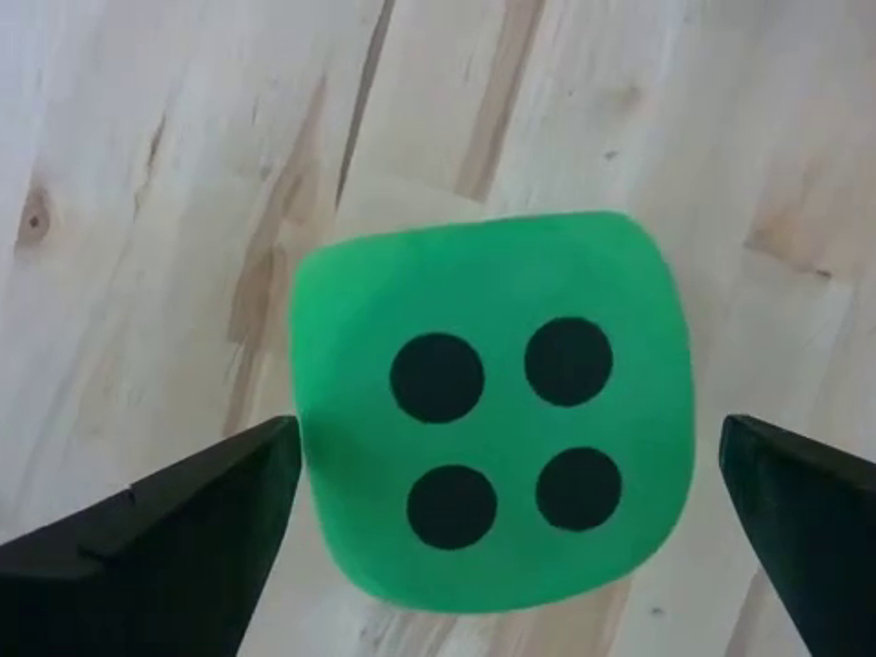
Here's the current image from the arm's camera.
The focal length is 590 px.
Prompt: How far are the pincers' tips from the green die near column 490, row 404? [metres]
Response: approx 0.009 m

